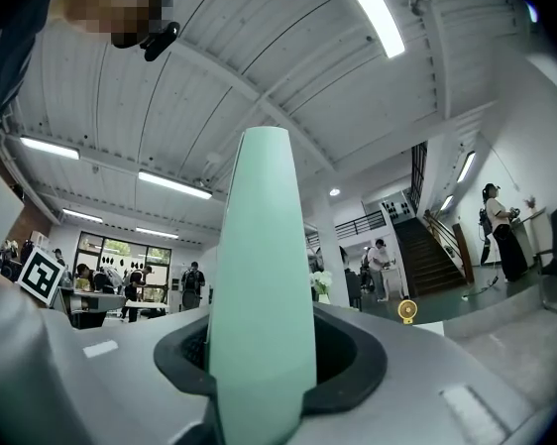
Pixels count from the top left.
how far away is the spot at pixel (359, 199) from the camera in this shot
In m, please. -> 7.12 metres.
which is nearer, the spot at pixel (168, 223) or the spot at pixel (340, 167) -> The spot at pixel (340, 167).
How far is the spot at pixel (205, 105) from me, looking through this camera? In m, please. -> 1.34 metres.
the depth at the spot at pixel (348, 155)? In m, please. -> 2.27 metres.
What's nearer the camera in this picture, the spot at pixel (232, 122) or the spot at pixel (200, 91)? -> The spot at pixel (200, 91).
Estimate, in the real 3D scene, the distance from the spot at pixel (168, 223) to the spot at pixel (205, 105). In m, please. -> 3.40 metres.
